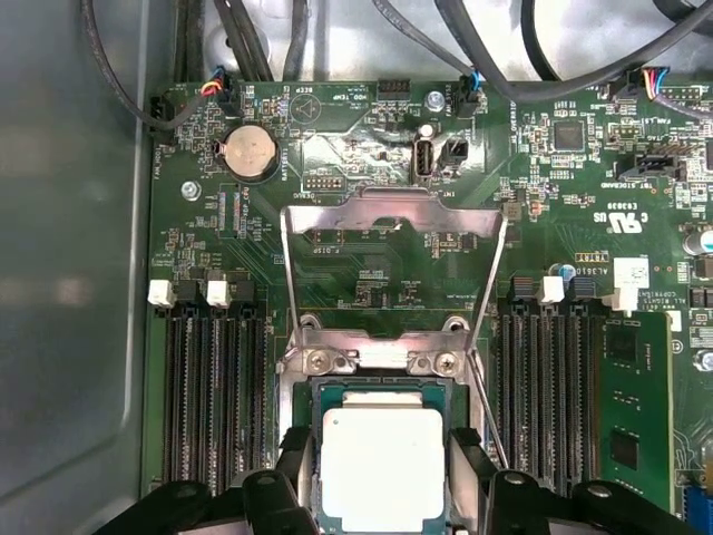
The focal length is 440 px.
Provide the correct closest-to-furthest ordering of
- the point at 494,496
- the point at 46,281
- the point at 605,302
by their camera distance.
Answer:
the point at 494,496, the point at 46,281, the point at 605,302

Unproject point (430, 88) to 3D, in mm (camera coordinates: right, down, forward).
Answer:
(30, -72, 172)

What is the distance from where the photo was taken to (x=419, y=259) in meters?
0.168

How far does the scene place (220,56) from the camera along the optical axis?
19.1 cm

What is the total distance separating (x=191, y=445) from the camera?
16.4 centimetres

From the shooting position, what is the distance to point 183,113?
0.517 feet

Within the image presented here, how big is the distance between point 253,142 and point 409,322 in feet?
0.295

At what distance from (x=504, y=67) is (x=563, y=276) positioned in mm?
92

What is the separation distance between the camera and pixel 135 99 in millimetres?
163

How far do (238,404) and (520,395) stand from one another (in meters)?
0.104

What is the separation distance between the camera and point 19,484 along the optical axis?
0.365 ft

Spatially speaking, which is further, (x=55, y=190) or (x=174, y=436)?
(x=174, y=436)

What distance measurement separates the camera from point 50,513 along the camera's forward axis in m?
0.122

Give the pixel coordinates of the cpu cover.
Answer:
[390,207]

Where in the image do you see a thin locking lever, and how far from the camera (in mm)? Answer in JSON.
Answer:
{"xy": [487, 411], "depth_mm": 162}

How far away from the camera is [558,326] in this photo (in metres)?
0.161

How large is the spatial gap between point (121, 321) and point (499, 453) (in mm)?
145

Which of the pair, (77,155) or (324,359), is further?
(324,359)

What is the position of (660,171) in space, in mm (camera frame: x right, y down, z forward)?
(113, -37, 161)
